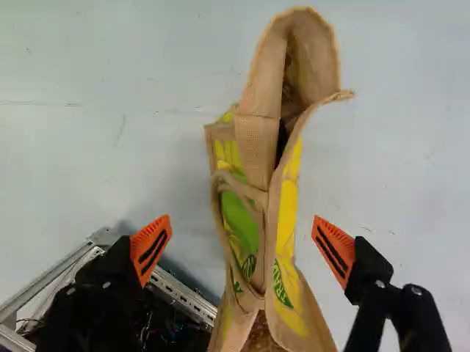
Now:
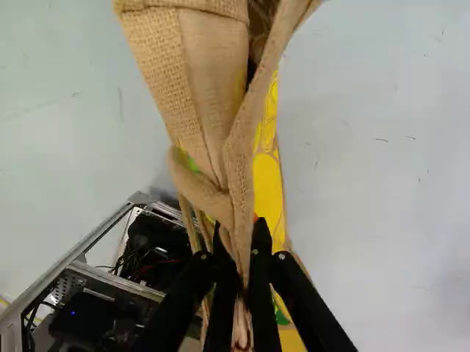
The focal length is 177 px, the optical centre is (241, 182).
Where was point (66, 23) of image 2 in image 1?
[89, 35]
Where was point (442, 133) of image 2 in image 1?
[417, 235]
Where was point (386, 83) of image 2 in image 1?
[379, 182]
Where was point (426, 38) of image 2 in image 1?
[418, 154]
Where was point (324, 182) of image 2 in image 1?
[308, 257]
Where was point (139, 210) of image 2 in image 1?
[99, 251]
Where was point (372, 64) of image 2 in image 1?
[371, 164]
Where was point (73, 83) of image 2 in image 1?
[73, 94]
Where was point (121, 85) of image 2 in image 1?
[128, 112]
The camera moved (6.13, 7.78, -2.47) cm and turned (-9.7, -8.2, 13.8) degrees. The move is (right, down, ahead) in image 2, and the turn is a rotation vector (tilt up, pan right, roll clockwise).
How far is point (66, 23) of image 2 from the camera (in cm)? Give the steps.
Same point in image 1: (89, 35)
Lens distortion: too large to triangulate
Depth by eye ≈ 40.6 cm
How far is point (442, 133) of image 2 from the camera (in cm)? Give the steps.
Same point in image 1: (417, 235)
Lens distortion: too large to triangulate
Depth by eye ≈ 48.9 cm
